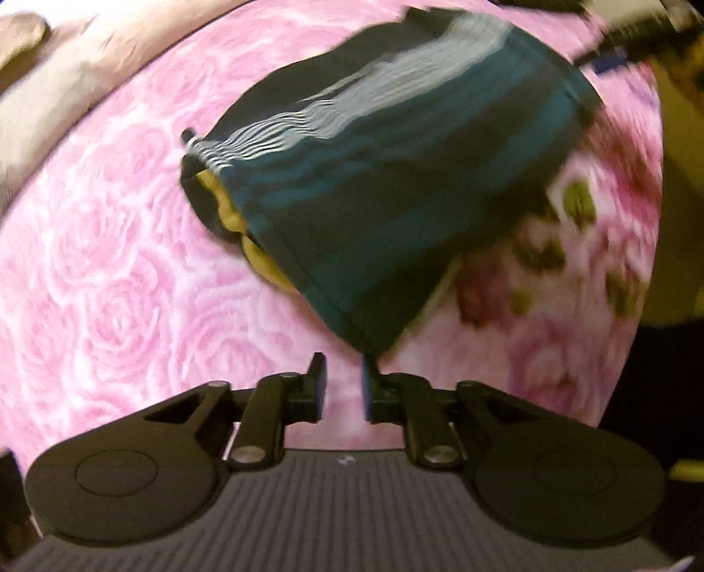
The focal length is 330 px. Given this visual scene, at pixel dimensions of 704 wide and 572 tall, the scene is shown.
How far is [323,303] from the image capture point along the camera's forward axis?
193 millimetres

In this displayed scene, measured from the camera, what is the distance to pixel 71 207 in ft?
0.96

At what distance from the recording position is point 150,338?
0.24 meters

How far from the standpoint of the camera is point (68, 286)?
261 mm

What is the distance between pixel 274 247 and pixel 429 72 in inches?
10.77

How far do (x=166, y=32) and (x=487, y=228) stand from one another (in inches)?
21.25

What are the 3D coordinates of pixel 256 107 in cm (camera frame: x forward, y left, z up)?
(29.4, 9.3, 18.6)

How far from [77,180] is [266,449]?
0.45 metres

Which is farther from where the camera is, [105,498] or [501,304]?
[501,304]

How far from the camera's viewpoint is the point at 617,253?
0.854ft

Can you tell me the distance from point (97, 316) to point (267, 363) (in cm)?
18.6

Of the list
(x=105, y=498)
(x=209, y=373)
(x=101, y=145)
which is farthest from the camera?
(x=101, y=145)

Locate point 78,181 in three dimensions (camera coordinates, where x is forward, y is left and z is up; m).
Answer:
(0.306, 0.351, 0.139)

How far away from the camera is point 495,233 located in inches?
9.97

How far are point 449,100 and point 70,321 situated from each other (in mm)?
449

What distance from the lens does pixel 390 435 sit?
217 mm

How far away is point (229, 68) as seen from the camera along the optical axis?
1.164 feet

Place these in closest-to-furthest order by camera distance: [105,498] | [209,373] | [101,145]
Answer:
1. [105,498]
2. [209,373]
3. [101,145]

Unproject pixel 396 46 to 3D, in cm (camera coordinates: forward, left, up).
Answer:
(32.6, -6.3, 30.0)

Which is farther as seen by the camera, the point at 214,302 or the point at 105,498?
the point at 214,302

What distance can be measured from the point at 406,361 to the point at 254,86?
12.77 inches

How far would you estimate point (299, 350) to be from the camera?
9.32 inches

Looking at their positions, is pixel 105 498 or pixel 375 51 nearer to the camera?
pixel 105 498
